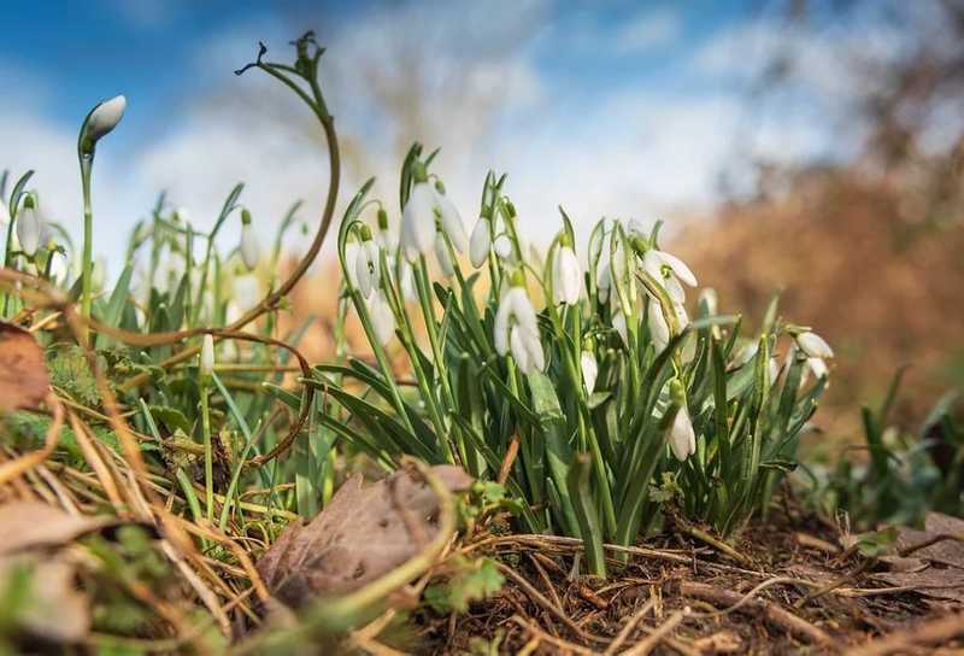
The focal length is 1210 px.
Q: What is the depth value of the snowdrop flower seen at (x=518, y=329) in cm? Format: JSON
A: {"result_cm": 33.7}
Q: Could you check which is nearer to the camera, the green flower stem seen at (x=86, y=240) or the point at (x=815, y=504)? Format: JSON
A: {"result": "green flower stem seen at (x=86, y=240)"}
Q: Depth estimate for the drooping white petal seen at (x=418, y=221), please. [cm] Format: JSON
A: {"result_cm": 35.1}
Q: From where this photo was taken, how far away is the point at (x=513, y=410) in cm? Format: JSON
A: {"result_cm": 37.9}
Q: Answer this for the image: the closed flower bud seen at (x=566, y=276) closer to the camera than the point at (x=7, y=532)? Format: JSON
A: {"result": false}
Q: Compute the depth of the dry brown leaf seen at (x=357, y=536) in camera coordinates. [cm] Format: JSON
A: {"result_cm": 33.1}
Q: Compute the depth of the clump of snowdrops seen at (x=565, y=365) in camera coordinates. [cm] Format: JSON
A: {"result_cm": 36.6}
Q: Distance from the drooping white petal seen at (x=418, y=221) to the point at (x=7, y=532) in cm? Format: JSON
A: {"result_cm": 14.0}
